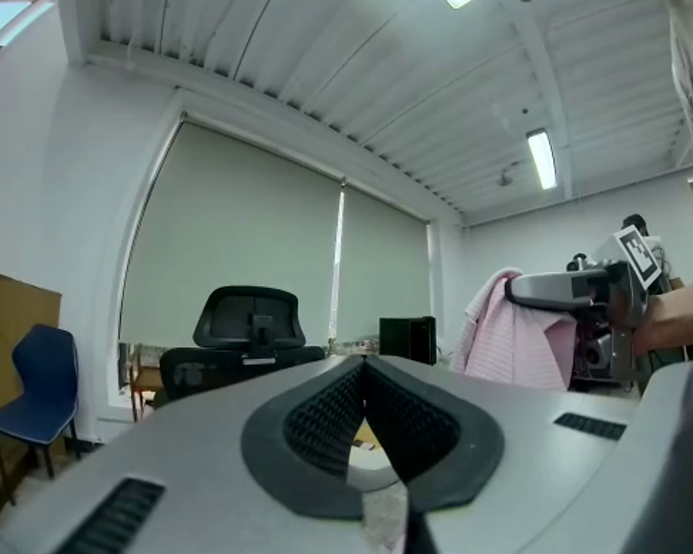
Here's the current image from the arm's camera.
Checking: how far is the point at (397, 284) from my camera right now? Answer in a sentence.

The camera sees the point at (397, 284) at a depth of 2766 millimeters.

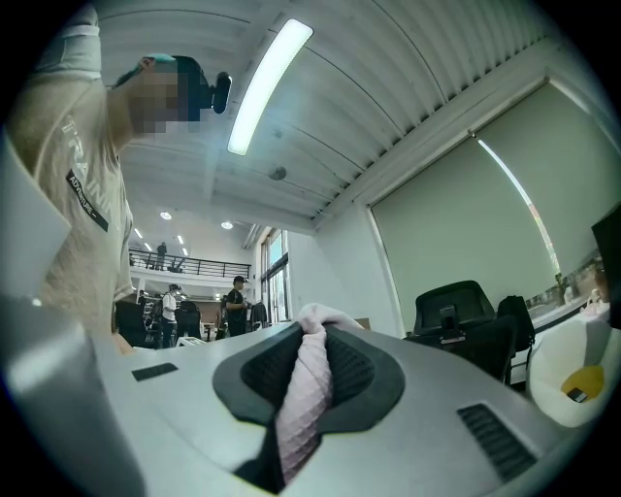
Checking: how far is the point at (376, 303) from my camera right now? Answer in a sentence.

The camera sees the point at (376, 303) at a depth of 1675 millimeters.

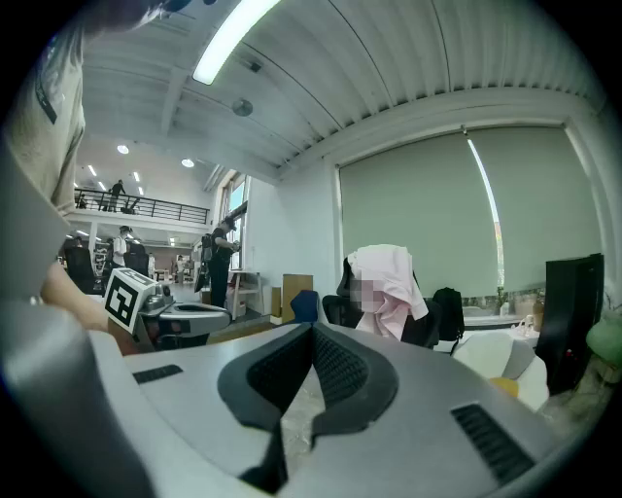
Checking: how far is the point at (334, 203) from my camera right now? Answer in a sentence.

The camera sees the point at (334, 203) at a depth of 1903 millimeters.

